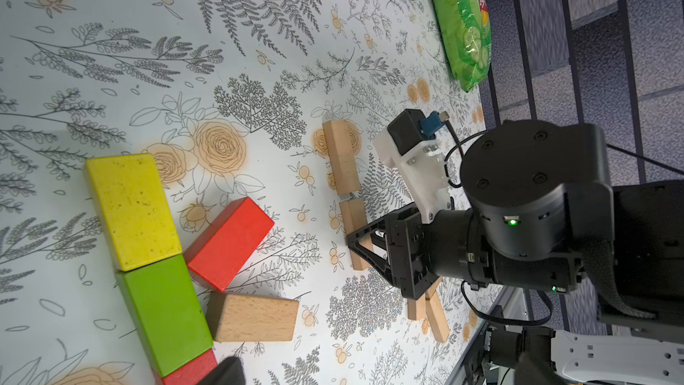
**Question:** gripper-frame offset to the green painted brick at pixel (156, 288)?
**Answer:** Left by 12.7 centimeters, down by 2.3 centimeters, forward by 6.3 centimeters

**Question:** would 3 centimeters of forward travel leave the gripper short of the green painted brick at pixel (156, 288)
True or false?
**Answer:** True

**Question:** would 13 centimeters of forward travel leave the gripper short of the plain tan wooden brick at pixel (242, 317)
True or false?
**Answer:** False

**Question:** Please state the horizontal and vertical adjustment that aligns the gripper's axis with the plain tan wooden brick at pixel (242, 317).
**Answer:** Left by 9.3 centimeters, down by 6.4 centimeters

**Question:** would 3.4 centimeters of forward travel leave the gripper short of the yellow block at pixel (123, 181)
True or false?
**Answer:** True

